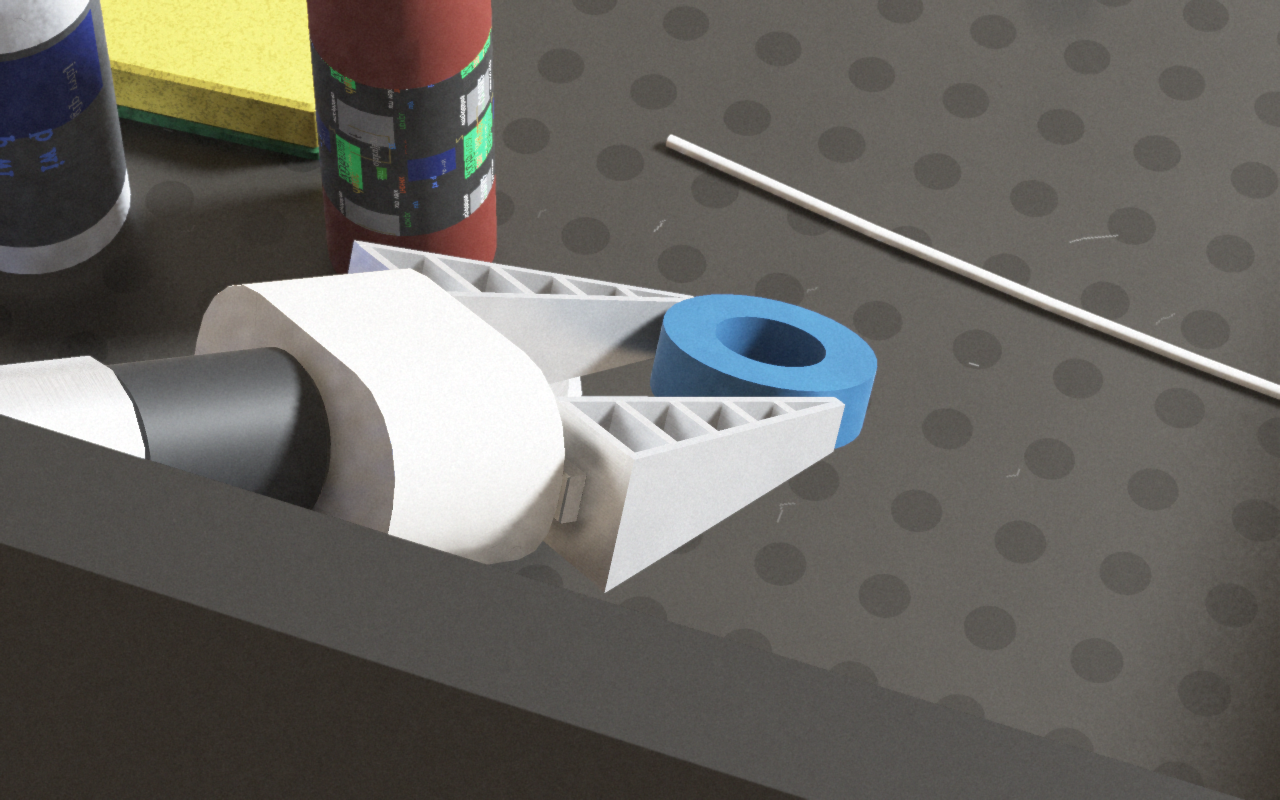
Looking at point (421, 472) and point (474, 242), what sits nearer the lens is point (421, 472).
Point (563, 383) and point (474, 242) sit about 7.7cm from each other.
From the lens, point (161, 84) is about 124.1cm away.
